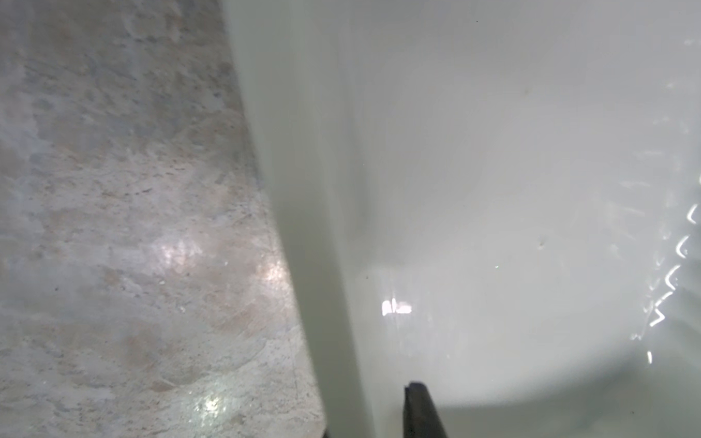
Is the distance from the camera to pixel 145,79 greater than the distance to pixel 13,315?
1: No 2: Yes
1
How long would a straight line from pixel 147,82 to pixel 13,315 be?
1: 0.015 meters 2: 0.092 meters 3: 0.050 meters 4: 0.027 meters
2
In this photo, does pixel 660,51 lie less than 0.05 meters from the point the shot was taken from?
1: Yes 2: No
2
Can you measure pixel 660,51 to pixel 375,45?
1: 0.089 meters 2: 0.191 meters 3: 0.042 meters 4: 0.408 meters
1
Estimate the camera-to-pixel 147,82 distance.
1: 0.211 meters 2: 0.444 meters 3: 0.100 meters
3
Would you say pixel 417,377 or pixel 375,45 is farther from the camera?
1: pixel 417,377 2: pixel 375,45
1
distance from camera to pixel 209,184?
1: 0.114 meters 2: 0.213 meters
1
